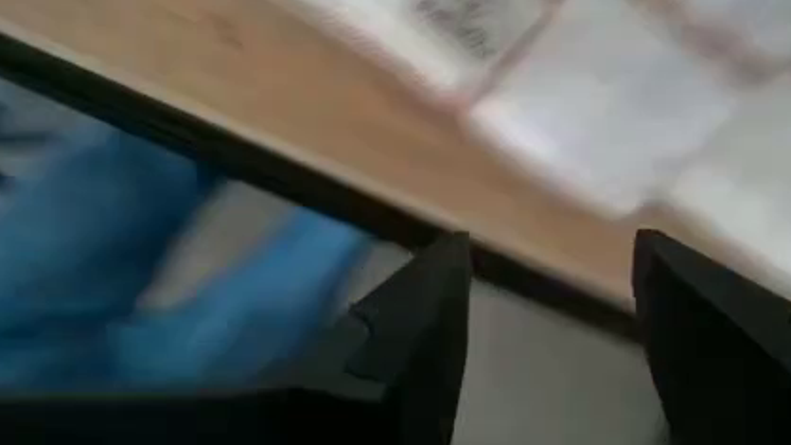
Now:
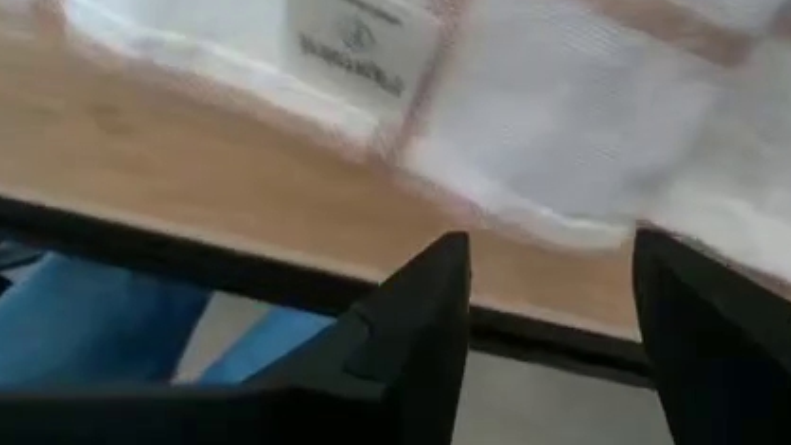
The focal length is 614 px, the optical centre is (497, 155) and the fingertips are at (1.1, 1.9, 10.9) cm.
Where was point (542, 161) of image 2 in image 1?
[589, 134]
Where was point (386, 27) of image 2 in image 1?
[496, 5]
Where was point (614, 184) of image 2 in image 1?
[643, 162]
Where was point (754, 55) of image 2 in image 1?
[775, 81]
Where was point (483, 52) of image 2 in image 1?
[566, 38]
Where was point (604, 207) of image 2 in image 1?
[630, 178]
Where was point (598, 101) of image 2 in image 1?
[646, 96]
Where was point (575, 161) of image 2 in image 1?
[615, 138]
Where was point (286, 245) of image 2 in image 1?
[346, 163]
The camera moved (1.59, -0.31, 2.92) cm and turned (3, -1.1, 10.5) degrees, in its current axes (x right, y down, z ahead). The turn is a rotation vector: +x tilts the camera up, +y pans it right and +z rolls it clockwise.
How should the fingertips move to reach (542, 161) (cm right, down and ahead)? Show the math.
Match in image 1: (589, 134)
Lens distortion: small
Without the rotation = (589, 134) rotated by (-3, 1.1, -10.5) degrees = (598, 148)
Parallax in x = 598 - 542 = 56 px
Pixels from centre = 598 - 497 = 101 px
Depth = (focal length * move right - pixels from centre * move ahead) / parallax = (614 * 1.59 - 101 * 2.92) / 56 = (976.26 - 294.92) / 56 = 681.34 / 56 = 12.2 cm
Right of the camera = (x - centre x) * depth / focal length = (542 - 497) * 12.2 / 614 = 0.9 cm
Down from the camera = (y - centre y) * depth / focal length = (161 - 155) * 12.2 / 614 = 0.1 cm
Offset = (right, down, depth) - fingertips = (0.9, 0.1, 12.2) - (1.1, 1.9, 10.9) = (-0.2, -1.8, 1.3) cm
Between the fingers? no
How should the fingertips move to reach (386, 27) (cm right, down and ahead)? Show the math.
Match in image 1: (496, 5)
Lens distortion: small
Without the rotation = (496, 5) rotated by (-3, 1.1, -10.5) degrees = (484, 40)
Parallax in x = 484 - 386 = 98 px
Pixels from centre = 484 - 497 = -13 px
Depth = (focal length * move right - pixels from centre * move ahead) / parallax = (614 * 1.59 - (-13) * 2.92) / 98 = (976.26 - (-37.96)) / 98 = 1014.22 / 98 = 10.3 cm
Right of the camera = (x - centre x) * depth / focal length = (386 - 497) * 10.3 / 614 = -1.9 cm
Down from the camera = (y - centre y) * depth / focal length = (27 - 155) * 10.3 / 614 = -2.1 cm
Offset = (right, down, depth) - fingertips = (-1.9, -2.1, 10.3) - (1.1, 1.9, 10.9) = (-3.0, -4.0, -0.6) cm
Between the fingers? no
